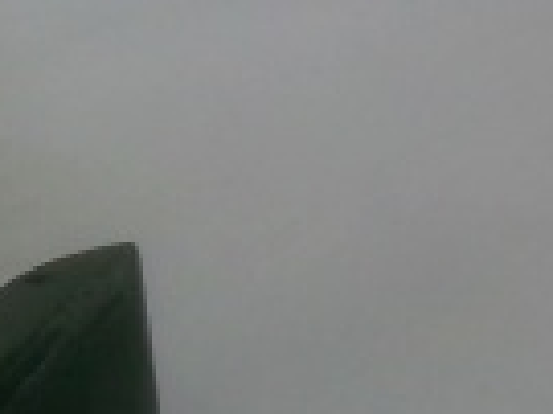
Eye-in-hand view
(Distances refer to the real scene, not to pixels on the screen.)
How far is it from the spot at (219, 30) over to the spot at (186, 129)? about 0.048m
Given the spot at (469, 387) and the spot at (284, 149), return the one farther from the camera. the spot at (284, 149)
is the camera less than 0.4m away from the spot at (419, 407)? yes
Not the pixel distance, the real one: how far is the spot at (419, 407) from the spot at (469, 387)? about 0.012m
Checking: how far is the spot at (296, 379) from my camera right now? about 0.196m
